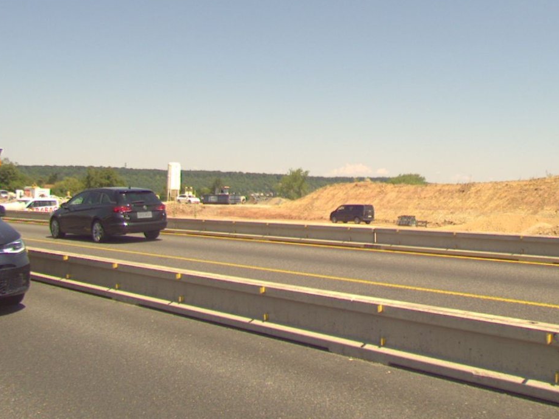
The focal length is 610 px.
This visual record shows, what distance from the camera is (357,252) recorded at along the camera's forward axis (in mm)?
13577

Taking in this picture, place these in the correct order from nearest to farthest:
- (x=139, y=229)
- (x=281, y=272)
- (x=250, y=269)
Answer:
1. (x=281, y=272)
2. (x=250, y=269)
3. (x=139, y=229)

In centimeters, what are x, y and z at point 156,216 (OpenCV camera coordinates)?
(-318, 18, 1642)

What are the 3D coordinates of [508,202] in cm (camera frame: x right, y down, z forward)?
(2153, -64, 5507)

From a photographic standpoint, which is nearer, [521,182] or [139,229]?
[139,229]

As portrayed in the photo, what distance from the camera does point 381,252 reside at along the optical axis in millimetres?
13314

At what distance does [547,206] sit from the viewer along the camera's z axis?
50.1 meters

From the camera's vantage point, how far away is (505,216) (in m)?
46.8

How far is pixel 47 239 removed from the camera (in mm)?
19418

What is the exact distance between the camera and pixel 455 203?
6098 centimetres

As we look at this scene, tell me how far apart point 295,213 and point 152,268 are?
215ft

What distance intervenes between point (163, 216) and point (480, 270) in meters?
9.14

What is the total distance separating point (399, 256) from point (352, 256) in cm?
102

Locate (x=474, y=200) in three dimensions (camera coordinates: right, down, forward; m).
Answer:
(19.80, -0.87, 59.62)

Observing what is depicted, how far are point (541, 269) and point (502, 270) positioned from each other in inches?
27.0

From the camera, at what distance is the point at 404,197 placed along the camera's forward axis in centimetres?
6796

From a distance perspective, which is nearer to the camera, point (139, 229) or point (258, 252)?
point (258, 252)

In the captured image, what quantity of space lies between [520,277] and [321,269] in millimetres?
3483

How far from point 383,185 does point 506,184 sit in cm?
1772

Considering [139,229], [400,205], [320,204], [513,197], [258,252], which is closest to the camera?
[258,252]

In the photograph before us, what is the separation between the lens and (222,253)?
46.0 feet

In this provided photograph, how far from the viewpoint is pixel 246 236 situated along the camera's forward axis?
17457 mm
